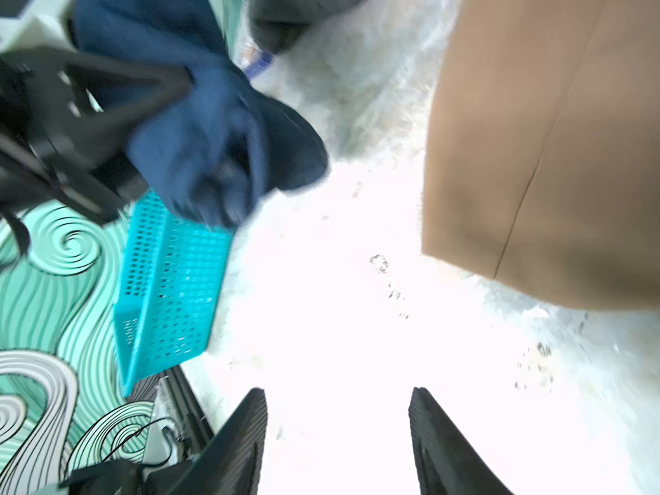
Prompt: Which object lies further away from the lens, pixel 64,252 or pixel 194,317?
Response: pixel 64,252

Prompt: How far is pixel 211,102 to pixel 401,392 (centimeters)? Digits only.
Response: 21.5

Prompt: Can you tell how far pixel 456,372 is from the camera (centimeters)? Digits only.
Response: 17.2

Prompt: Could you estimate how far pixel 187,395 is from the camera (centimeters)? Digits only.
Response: 46.2

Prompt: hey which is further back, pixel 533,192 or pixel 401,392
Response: pixel 401,392

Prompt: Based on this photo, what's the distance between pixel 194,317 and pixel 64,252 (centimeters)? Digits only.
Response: 29.7

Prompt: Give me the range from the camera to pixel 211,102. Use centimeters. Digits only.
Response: 16.5

